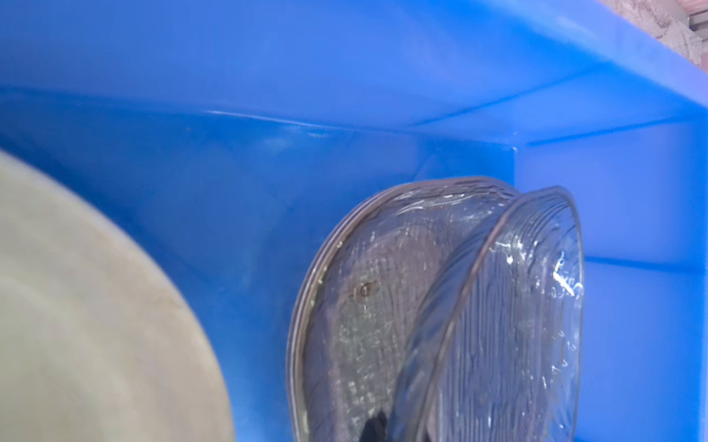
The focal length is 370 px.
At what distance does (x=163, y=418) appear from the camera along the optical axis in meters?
0.089

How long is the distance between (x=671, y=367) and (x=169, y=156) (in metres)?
0.217

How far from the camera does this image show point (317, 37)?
0.246 feet

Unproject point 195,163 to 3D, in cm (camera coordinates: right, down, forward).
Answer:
(-5.0, -1.7, 12.6)

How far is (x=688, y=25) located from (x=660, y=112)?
1.530ft

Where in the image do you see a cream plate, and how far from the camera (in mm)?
(16, 357), 83 mm

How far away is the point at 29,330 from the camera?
0.271 feet

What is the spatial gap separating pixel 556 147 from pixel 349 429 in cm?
16.5

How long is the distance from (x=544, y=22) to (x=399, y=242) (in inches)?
3.65

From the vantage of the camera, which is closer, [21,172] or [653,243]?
[21,172]

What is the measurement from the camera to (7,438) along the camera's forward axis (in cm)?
8.4

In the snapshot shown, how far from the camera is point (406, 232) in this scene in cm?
14.8

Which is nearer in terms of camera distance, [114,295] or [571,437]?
[114,295]

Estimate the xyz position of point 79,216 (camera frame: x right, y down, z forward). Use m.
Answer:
(-0.051, -0.001, 0.077)

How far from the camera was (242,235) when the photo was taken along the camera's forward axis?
134 millimetres

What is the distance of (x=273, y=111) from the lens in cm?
12.8

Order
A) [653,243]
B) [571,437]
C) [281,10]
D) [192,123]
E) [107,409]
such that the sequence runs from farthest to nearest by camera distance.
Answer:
1. [571,437]
2. [653,243]
3. [192,123]
4. [107,409]
5. [281,10]

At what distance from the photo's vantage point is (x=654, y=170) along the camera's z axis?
6.02 inches

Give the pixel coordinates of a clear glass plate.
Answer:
(512, 335)
